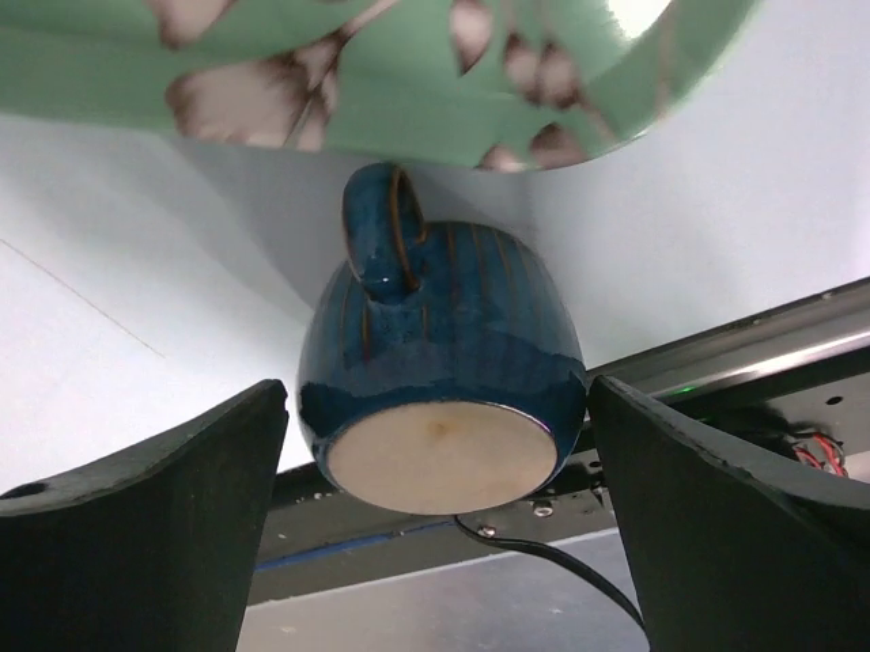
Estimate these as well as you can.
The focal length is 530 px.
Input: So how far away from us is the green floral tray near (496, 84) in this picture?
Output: Its depth is about 13.0 centimetres.
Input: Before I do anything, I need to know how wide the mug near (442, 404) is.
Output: About 7.6 centimetres.
